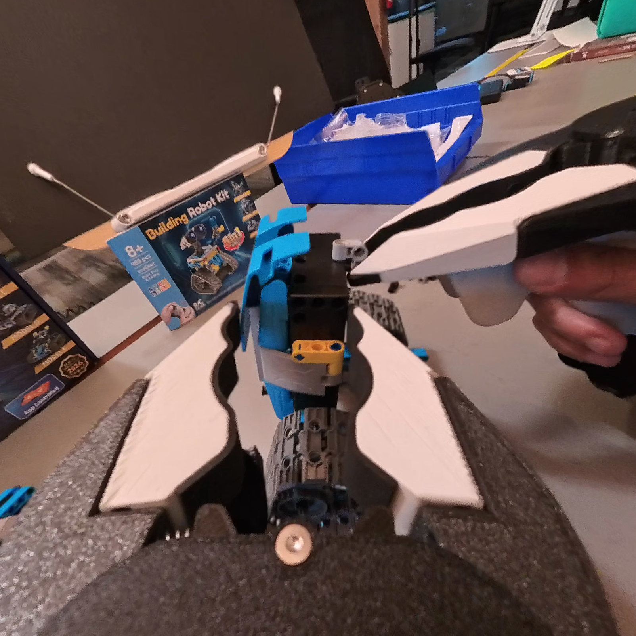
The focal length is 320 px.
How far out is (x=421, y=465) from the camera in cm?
6.8

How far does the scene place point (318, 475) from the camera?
0.136m

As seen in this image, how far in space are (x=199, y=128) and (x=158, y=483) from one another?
0.434m

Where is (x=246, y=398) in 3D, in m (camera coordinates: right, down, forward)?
(-0.068, 0.076, 0.292)

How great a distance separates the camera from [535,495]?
0.208ft

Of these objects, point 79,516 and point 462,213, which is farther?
point 462,213

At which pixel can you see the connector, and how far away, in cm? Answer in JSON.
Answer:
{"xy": [348, 251], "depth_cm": 14.7}

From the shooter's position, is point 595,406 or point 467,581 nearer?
point 467,581

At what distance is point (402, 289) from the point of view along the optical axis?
0.361 m

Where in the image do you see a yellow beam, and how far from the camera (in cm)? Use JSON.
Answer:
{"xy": [318, 352], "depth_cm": 13.6}

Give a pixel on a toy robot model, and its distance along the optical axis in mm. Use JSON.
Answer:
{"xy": [318, 286], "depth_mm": 132}

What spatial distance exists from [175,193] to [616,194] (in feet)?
1.244

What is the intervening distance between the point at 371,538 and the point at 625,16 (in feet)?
4.711

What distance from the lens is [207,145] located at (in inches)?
15.60

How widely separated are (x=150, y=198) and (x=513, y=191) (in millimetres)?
352

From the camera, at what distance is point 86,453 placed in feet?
0.213

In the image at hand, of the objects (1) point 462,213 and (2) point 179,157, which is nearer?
(1) point 462,213

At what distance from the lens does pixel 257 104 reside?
0.425m

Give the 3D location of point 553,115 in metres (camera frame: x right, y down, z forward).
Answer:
(0.430, -0.369, 0.646)

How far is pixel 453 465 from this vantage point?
68mm
